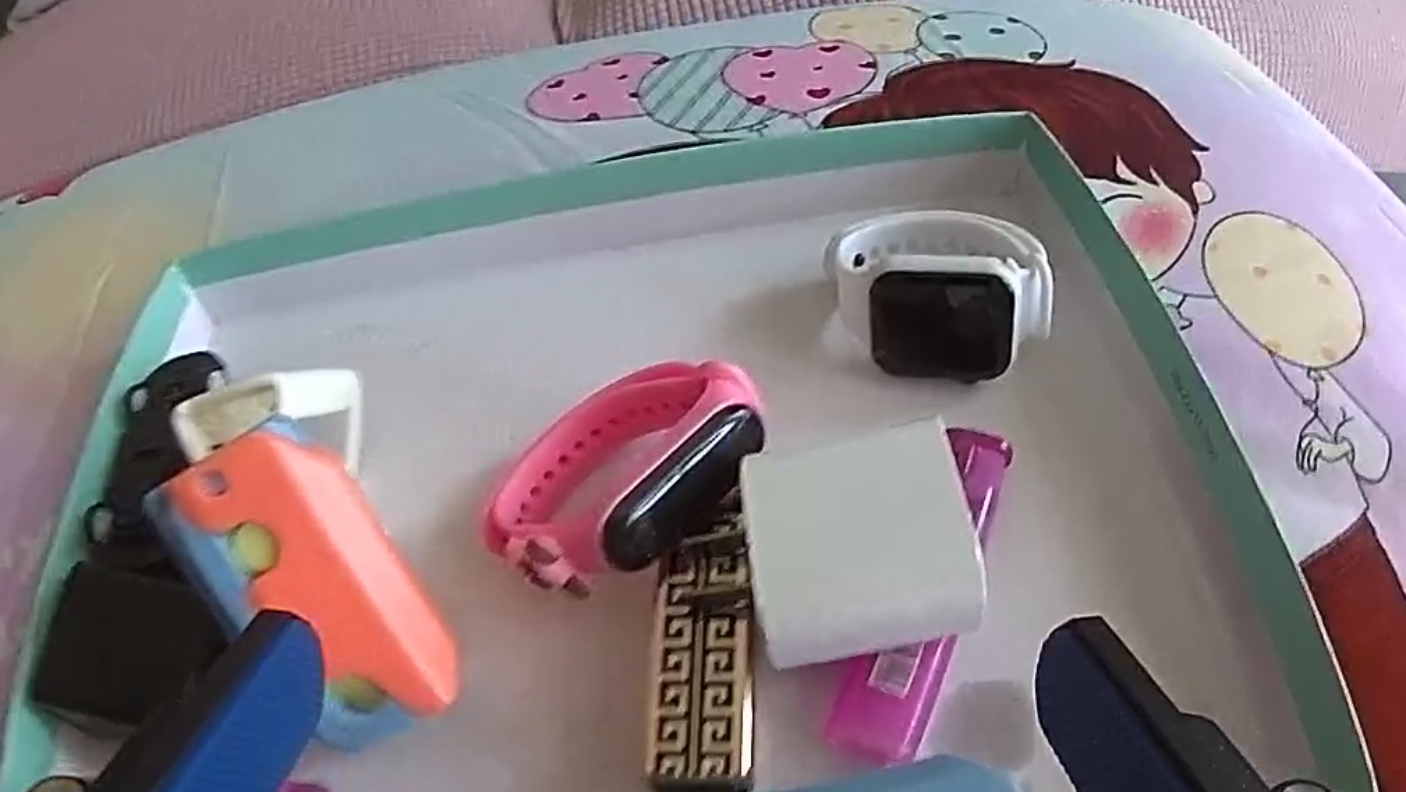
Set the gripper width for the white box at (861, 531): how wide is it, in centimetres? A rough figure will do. The breadth of the white box at (861, 531) is about 4 cm.
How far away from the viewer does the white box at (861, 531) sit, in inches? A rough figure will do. The white box at (861, 531) appears at a camera distance of 6 in.
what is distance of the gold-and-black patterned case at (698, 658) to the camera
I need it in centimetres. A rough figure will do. From the lens, the gold-and-black patterned case at (698, 658) is about 16 cm away.
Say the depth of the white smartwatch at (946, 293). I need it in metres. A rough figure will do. The white smartwatch at (946, 293) appears at a camera distance of 0.20 m.
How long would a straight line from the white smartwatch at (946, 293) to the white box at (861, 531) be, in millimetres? The white smartwatch at (946, 293) and the white box at (861, 531) are 75 mm apart.
